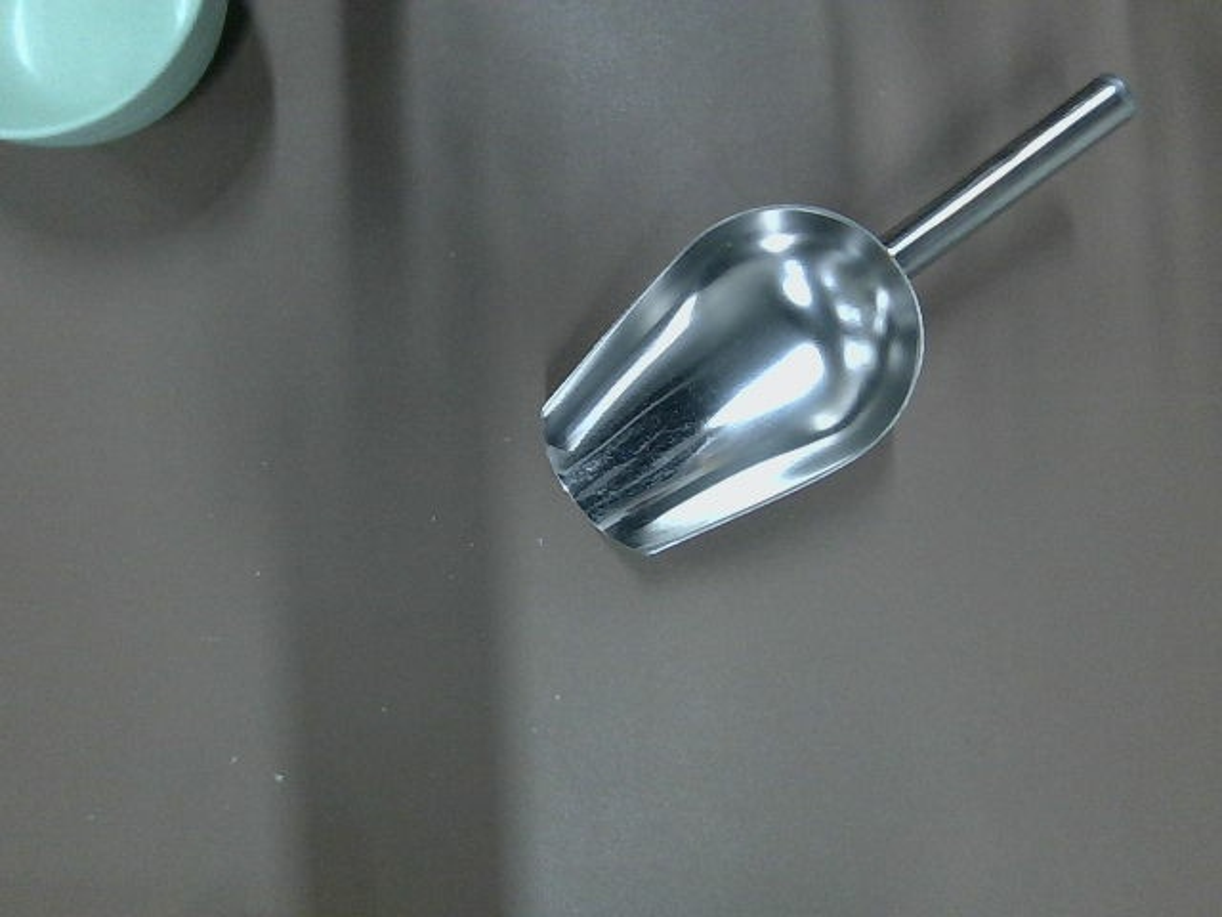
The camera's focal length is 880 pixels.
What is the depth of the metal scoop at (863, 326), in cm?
31.2
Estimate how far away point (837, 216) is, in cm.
31.0
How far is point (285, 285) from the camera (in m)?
0.35
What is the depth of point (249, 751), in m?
0.36
